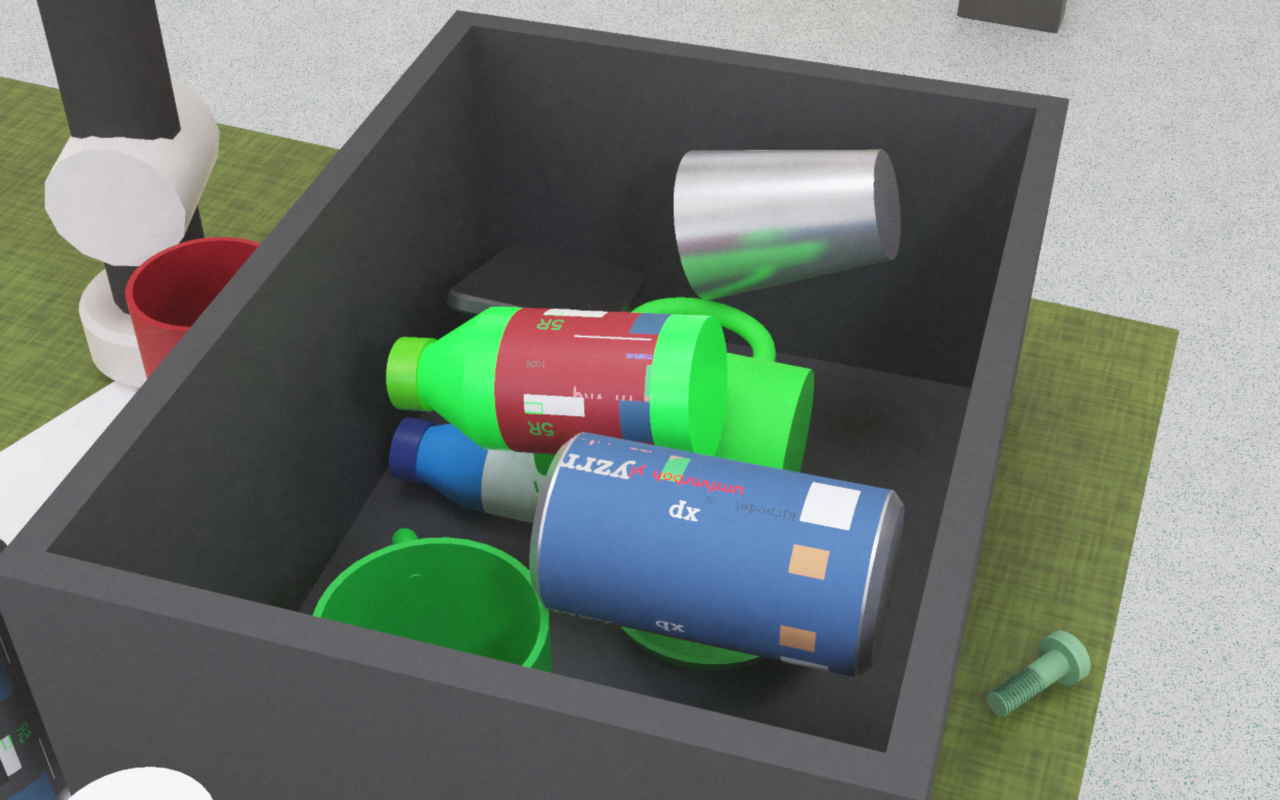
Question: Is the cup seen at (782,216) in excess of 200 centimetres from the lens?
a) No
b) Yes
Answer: a) No

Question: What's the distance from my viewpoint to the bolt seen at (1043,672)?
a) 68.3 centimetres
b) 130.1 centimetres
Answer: a) 68.3 centimetres

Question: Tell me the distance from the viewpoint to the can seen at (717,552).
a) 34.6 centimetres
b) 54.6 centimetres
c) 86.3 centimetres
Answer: b) 54.6 centimetres

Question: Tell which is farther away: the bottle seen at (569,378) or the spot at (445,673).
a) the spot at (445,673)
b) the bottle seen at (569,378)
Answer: b) the bottle seen at (569,378)

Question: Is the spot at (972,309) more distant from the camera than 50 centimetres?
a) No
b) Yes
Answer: b) Yes

